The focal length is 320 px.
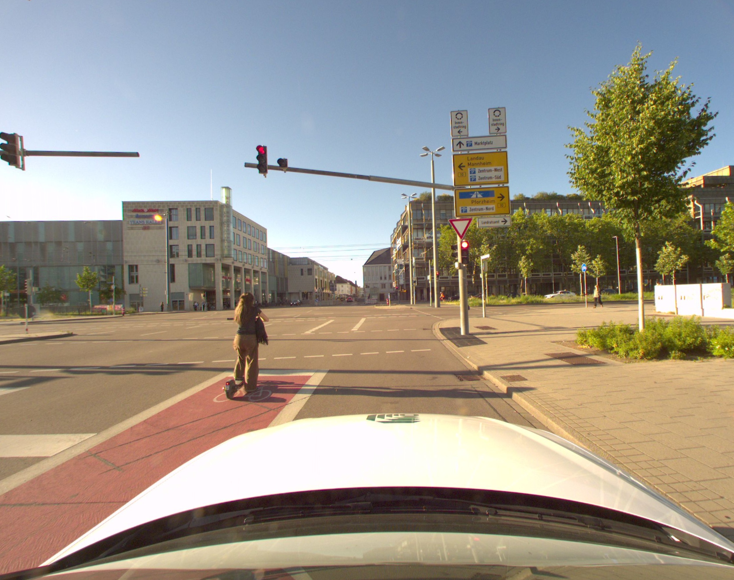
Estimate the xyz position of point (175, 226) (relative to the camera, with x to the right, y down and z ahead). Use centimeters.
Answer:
(-3634, -1190, 6402)

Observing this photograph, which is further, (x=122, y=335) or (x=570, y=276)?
(x=570, y=276)

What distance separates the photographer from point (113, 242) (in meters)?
63.9

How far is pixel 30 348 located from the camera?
425 inches

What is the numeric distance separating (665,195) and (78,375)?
1279cm

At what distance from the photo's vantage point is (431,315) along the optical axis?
20957mm

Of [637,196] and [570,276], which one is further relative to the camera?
[570,276]

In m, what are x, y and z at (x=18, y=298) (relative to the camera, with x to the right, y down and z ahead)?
(-60.08, 1.57, 59.91)

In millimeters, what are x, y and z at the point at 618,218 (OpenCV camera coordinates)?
(5964, -1656, 7147)

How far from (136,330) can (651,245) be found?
7667cm

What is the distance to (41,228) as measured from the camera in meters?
63.9

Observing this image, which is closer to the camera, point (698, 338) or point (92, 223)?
point (698, 338)

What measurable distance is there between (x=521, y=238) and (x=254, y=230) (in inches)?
2434

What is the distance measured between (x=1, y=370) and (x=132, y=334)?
7.28 meters

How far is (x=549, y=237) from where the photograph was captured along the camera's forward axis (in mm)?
62897

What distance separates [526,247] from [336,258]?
113 ft

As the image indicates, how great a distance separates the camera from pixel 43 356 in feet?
29.8

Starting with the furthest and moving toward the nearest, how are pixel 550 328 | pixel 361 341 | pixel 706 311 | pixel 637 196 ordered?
1. pixel 706 311
2. pixel 550 328
3. pixel 361 341
4. pixel 637 196

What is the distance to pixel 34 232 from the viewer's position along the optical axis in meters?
63.9

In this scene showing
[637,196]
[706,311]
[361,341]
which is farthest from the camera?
[706,311]

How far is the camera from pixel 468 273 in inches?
2833

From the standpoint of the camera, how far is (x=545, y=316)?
16.1 meters

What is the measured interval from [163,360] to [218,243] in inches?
2424
